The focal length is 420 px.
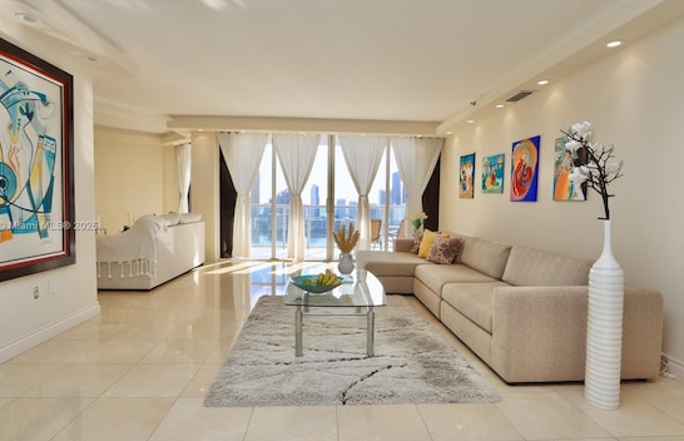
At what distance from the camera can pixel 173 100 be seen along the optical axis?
6.18 metres

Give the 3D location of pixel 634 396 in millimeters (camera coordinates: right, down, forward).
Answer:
(1833, 1104, 2615)

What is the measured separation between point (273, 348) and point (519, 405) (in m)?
1.79

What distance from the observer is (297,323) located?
313 centimetres

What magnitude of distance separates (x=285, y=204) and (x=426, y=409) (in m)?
6.37

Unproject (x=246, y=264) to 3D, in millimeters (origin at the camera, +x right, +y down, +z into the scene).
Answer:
(-1757, 818, 7621)

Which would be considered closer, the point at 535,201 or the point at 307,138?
the point at 535,201

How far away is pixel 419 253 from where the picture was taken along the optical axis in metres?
5.93

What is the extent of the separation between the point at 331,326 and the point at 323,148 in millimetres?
5066

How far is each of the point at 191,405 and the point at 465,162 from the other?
18.8 feet

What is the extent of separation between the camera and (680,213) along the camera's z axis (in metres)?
2.87

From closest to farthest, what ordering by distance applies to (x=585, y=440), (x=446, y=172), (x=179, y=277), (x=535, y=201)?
1. (x=585, y=440)
2. (x=535, y=201)
3. (x=179, y=277)
4. (x=446, y=172)

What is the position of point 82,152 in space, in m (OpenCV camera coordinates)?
(-2.50, -0.66, 4.00)

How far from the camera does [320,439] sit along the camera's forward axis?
2076mm

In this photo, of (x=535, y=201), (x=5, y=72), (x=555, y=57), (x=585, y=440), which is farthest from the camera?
(x=535, y=201)

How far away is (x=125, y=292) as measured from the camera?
529 cm

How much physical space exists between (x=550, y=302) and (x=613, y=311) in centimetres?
36

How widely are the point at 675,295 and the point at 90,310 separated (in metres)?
5.00

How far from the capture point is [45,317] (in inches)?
137

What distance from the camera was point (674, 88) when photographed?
297 centimetres

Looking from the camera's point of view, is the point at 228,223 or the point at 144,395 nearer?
the point at 144,395

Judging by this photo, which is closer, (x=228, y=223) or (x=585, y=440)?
(x=585, y=440)

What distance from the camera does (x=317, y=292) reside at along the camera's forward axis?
334 centimetres
